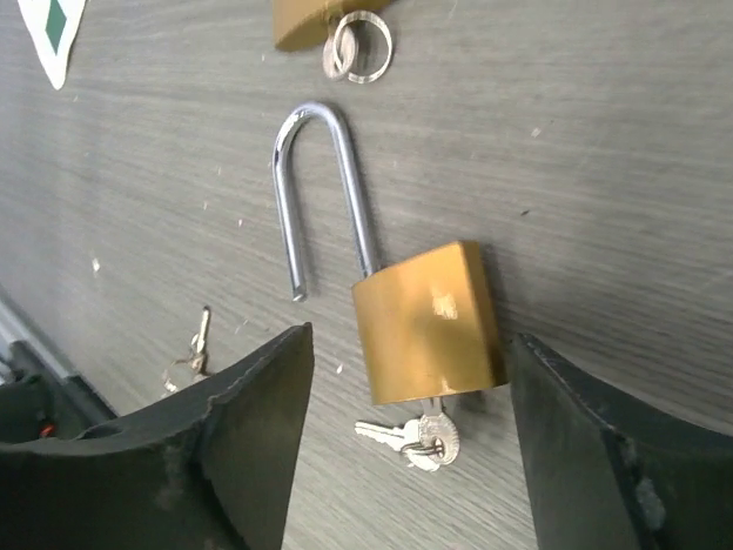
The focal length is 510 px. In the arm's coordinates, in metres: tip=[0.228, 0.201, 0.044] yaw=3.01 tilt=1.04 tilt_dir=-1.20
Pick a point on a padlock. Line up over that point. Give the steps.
Padlock: at (429, 335)
Where the gripper would land: (431, 337)
Error right in the picture ≈ -0.001 m
Error up in the picture ≈ 0.001 m
Picture right, in the arm's axes = (cos(yaw), sin(yaw)) = (cos(3.01), sin(3.01)) = (-0.991, 0.131)
Picture up, in the arm's axes = (-sin(yaw), cos(yaw)) = (-0.131, -0.991)
Move = error right * picture right + error up * picture up = -0.001 * (-0.991, 0.131) + 0.001 * (-0.131, -0.991) = (0.001, -0.001) m
Goal = tip + move = (0.228, 0.201) + (0.001, -0.001) = (0.229, 0.200) m
Distance to move = sqrt(0.001^2 + (-0.001)^2) = 0.001 m
Lined up before the move (within 0.02 m)? 0.001 < 0.02, so yes
